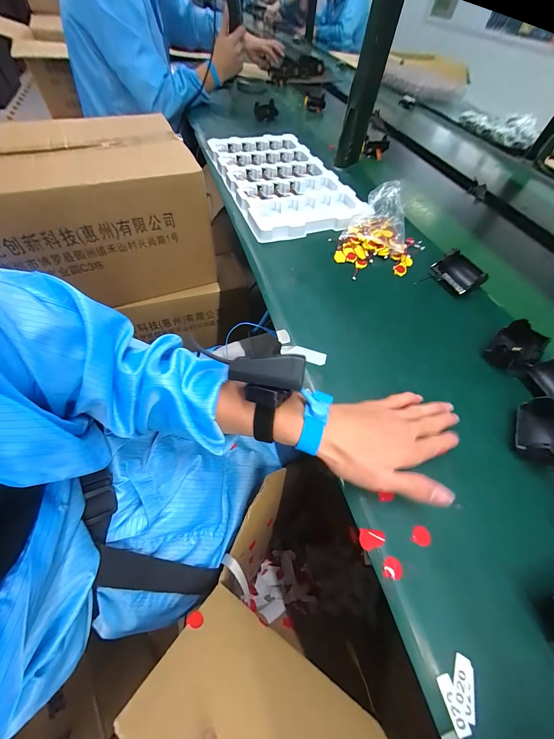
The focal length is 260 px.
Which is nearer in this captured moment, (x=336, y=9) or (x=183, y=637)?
(x=183, y=637)

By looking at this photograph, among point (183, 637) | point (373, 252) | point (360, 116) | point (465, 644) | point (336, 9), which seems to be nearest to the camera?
point (465, 644)

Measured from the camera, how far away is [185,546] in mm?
333

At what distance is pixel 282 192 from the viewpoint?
0.57m

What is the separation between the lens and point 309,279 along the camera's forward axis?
429 mm

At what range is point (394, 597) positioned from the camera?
225mm

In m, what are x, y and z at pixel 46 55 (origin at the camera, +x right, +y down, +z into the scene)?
(-1.015, -1.382, 1.156)

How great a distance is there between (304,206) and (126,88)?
91.4cm

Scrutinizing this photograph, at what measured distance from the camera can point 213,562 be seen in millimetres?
352

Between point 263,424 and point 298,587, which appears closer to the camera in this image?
point 263,424

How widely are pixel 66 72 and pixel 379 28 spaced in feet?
4.94

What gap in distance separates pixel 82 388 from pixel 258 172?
23.44 inches

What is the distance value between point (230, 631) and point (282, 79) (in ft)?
5.18

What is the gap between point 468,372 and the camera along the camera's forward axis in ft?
1.14

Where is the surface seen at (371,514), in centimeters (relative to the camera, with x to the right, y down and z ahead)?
(9.2, 14.0, 25.7)

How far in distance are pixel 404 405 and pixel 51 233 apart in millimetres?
645

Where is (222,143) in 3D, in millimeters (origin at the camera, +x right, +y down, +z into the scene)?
(-141, -595, 689)

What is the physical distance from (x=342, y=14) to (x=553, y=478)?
6.413ft

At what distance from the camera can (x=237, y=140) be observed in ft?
2.28

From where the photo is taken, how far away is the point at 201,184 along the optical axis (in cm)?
53.3

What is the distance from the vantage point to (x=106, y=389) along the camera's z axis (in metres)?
0.25

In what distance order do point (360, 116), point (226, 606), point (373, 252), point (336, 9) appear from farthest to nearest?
point (336, 9)
point (360, 116)
point (373, 252)
point (226, 606)

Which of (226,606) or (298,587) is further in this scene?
(298,587)
